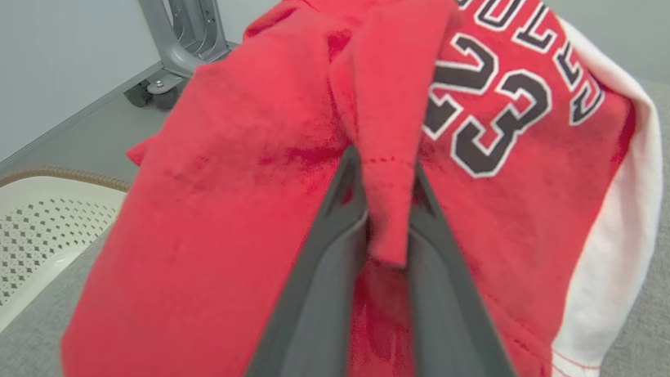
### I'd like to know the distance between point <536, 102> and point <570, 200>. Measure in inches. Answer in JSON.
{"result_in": 1.4}

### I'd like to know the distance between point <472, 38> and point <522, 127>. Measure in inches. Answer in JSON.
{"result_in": 1.1}

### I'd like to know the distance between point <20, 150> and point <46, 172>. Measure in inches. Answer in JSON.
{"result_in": 6.5}

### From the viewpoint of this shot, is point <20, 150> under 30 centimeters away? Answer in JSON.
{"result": false}

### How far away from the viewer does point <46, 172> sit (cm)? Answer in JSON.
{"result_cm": 54.4}

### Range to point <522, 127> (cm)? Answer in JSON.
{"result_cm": 10.3}

